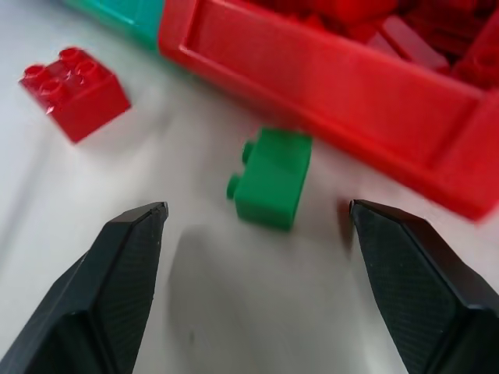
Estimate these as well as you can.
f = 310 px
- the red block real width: 2.9 cm
